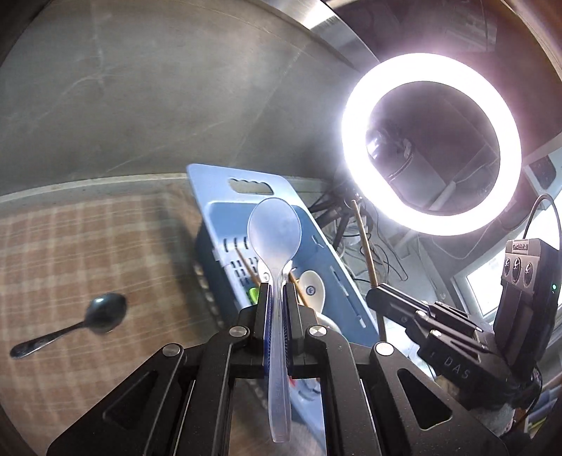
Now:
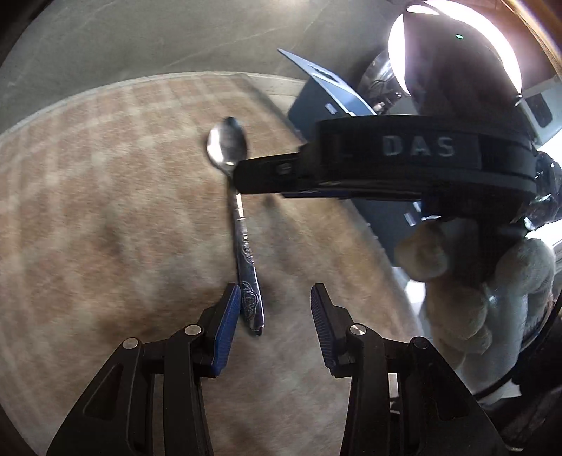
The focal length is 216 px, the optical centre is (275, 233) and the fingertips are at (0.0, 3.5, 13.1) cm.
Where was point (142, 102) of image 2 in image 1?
[59, 232]
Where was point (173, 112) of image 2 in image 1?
[76, 249]
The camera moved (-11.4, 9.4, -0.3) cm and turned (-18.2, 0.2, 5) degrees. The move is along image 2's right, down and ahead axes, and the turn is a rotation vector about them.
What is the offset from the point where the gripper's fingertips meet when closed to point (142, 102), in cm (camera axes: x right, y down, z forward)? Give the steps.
Same point in image 1: (59, 232)
Lens distortion: too large to triangulate
Depth ≈ 14.1 cm
Right of the camera ≈ -12.2 cm
Down from the camera ≈ -11.9 cm
Offset = (right, down, depth) − fingertips = (-12.2, -11.9, 14.1) − (0.0, 3.5, 13.1) = (-12.2, -15.4, 1.0) cm
Is that point where the fingertips would close? no
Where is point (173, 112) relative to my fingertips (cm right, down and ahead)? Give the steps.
Same point in image 1: (76, 249)
Lens distortion: too large to triangulate
Depth ≈ 15.3 cm
Right of the camera ≈ -9.0 cm
Down from the camera ≈ -10.7 cm
Offset = (right, down, depth) − fingertips = (-9.0, -10.7, 15.3) − (0.0, 3.5, 13.1) = (-9.0, -14.2, 2.2) cm
Is that point where the fingertips would close? no
